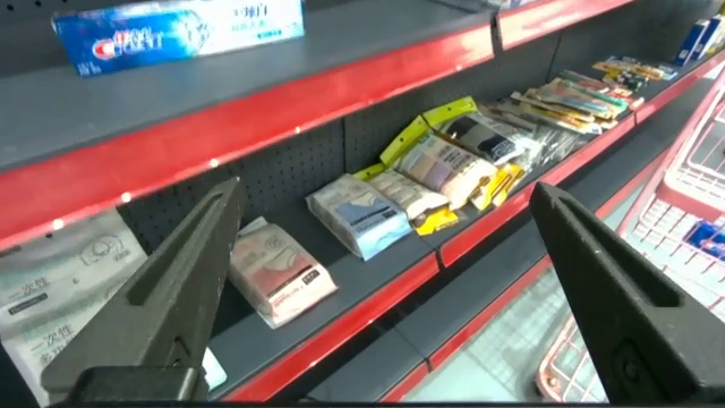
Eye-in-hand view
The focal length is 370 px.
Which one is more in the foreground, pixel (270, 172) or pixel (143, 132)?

pixel (143, 132)

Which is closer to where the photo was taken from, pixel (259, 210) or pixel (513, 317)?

pixel (259, 210)

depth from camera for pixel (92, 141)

roughly 24.9 centimetres

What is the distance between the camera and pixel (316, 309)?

roughly 63.6 centimetres

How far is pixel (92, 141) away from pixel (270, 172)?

roughly 52.3 centimetres

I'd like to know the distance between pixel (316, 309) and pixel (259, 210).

roughly 27.9 centimetres

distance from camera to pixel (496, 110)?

roughly 102.8 centimetres

